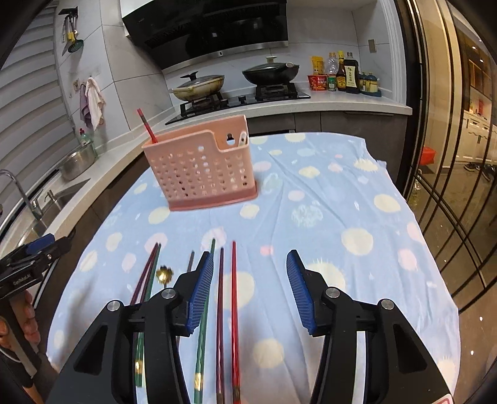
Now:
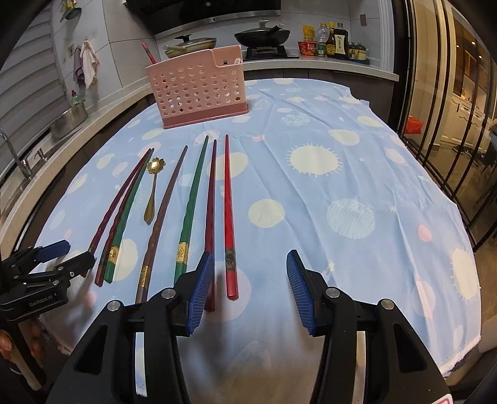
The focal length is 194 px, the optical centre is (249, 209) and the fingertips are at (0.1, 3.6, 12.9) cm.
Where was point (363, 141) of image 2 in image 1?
[377, 244]
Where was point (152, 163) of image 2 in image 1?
[161, 274]
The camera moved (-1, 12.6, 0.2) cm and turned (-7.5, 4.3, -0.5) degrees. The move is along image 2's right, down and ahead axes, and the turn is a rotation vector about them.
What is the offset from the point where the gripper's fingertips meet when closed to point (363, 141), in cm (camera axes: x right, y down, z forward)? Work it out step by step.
In image 1: (377, 244)
Lens distortion: too large to triangulate
Estimated depth ≈ 24.7 cm
Right of the camera ≈ 17.5 cm
Down from the camera ≈ -10.5 cm
From the fingertips = (right, down, depth) − fingertips = (17.5, -10.5, 24.7) − (0.1, 3.6, 12.9) = (17.4, -14.1, 11.8) cm
Between the fingers? no
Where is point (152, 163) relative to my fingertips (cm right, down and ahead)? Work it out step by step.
In image 1: (161, 274)
Lens distortion: too large to triangulate
Estimated depth ≈ 24.5 cm
Right of the camera ≈ -13.8 cm
Down from the camera ≈ -6.4 cm
From the fingertips = (right, down, depth) − fingertips = (-13.8, -6.4, 24.5) − (0.1, 3.6, 12.9) = (-13.9, -10.0, 11.6) cm
Between the fingers? no
